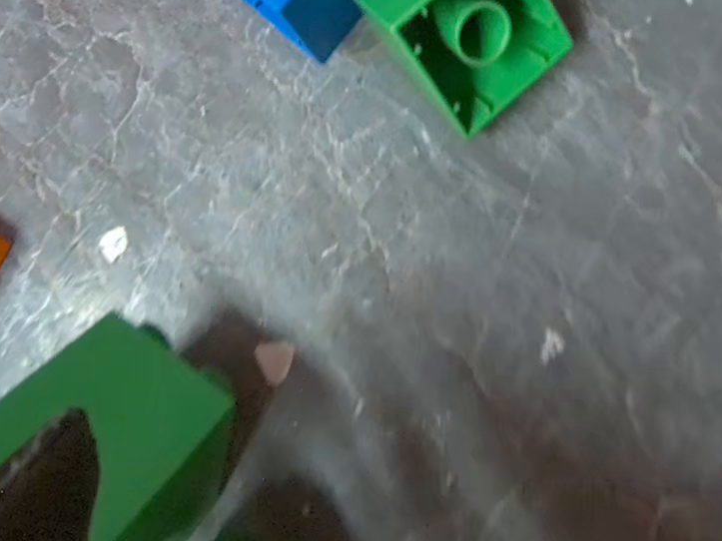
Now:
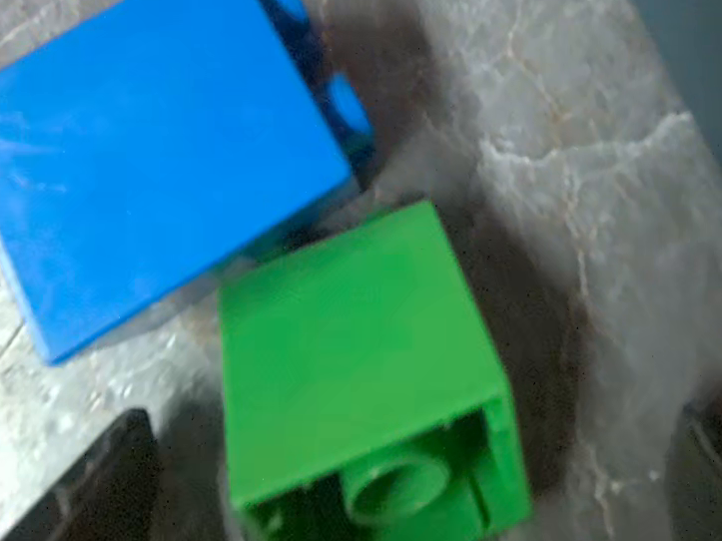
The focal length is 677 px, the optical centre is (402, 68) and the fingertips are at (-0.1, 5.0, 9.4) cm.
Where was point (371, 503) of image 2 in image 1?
[471, 48]
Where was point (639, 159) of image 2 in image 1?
out of view
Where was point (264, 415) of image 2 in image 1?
out of view
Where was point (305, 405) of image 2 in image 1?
out of view
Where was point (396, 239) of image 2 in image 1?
out of view
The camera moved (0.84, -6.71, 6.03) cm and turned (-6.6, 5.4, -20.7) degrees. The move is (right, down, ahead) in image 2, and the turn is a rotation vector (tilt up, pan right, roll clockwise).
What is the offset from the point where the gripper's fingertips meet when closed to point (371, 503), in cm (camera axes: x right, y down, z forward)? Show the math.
Match in image 1: (471, 48)
Lens distortion: small
Without the rotation = (471, 48) rotated by (6.6, -5.4, 20.7) degrees = (425, -14)
Parallax in y = -14 - 503 = -517 px
Pixels from centre = -14 - 68 = -82 px
Depth = (focal length * move down - pixels from centre * move ahead) / parallax = (677 * (-6.71) - (-82) * 6.03) / (-517) = (-4542.67 - (-494.46)) / (-517) = -4048.21 / (-517) = 7.8 cm
Right of the camera ~ -0.4 cm
Down from the camera ~ 4.7 cm
Offset = (right, down, depth) - fingertips = (-0.4, 4.7, 7.8) - (-0.1, 5.0, 9.4) = (-0.3, -0.3, -1.6) cm
Between the fingers? maybe
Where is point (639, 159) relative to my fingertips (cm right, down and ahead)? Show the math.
Match in image 1: out of view, so can't triangulate
Depth ~ 11.1 cm
Right of the camera = (x - centre x) * depth / focal length = (639 - 402) * 11.1 / 677 = 3.9 cm
Down from the camera = (y - centre y) * depth / focal length = (159 - 68) * 11.1 / 677 = 1.5 cm
Offset = (right, down, depth) - fingertips = (3.9, 1.5, 11.1) - (-0.1, 5.0, 9.4) = (4.0, -3.5, 1.7) cm
Between the fingers? no
